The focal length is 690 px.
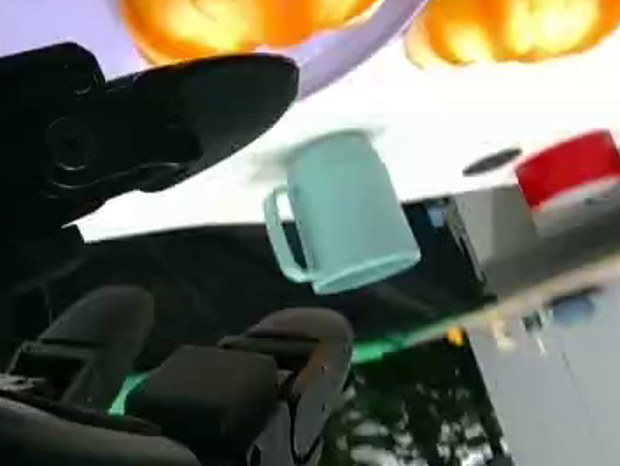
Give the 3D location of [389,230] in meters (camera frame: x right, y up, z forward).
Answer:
(0.052, 0.001, 0.472)

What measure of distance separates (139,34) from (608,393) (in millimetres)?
2354

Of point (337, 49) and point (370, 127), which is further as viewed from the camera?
point (370, 127)

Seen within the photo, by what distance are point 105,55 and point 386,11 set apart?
0.395ft

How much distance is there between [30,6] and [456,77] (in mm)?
296

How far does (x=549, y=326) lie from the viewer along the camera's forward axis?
8.040ft

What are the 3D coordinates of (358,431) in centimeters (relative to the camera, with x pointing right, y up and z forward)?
(30.2, -126.2, 433.8)

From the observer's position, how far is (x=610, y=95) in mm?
614

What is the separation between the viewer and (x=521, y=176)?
74.8cm

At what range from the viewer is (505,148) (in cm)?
66.3

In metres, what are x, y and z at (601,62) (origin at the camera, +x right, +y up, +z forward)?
(0.204, 0.120, 0.527)

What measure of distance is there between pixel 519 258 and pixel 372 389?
236.6cm

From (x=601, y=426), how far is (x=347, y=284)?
2.12m

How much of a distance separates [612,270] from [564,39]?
1.70 meters

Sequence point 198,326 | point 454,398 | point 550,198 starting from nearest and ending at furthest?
point 550,198
point 198,326
point 454,398

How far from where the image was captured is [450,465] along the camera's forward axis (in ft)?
13.90

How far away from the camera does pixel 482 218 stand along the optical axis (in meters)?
2.21

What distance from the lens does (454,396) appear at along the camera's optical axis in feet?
13.88

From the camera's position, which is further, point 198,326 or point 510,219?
point 510,219

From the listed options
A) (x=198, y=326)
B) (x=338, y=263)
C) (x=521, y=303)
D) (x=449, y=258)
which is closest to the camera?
(x=338, y=263)

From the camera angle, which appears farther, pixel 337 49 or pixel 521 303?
pixel 521 303

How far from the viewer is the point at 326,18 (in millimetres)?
237

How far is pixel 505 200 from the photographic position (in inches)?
86.56
